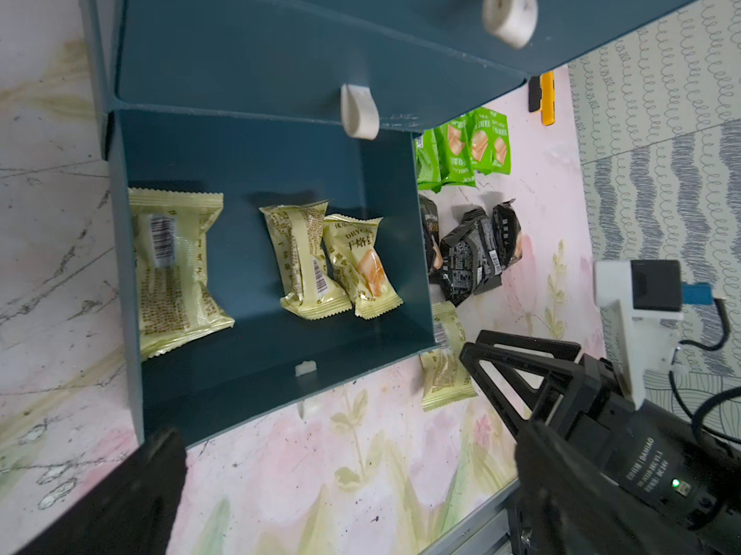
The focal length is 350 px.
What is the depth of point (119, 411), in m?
0.19
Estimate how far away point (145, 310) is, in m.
0.18
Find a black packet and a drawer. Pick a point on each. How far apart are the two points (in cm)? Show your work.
Black packet: at (507, 227), depth ≈ 40.3 cm
Drawer: at (201, 388), depth ≈ 21.2 cm
Offset in the image plane ≈ 28.7 cm
Depth offset = 40.3 − 21.2 = 19.1 cm
Straight-line distance = √(offset in the image plane² + depth offset²) = √(28.7² + 19.1²) = 34.5 cm
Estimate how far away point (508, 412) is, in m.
0.27
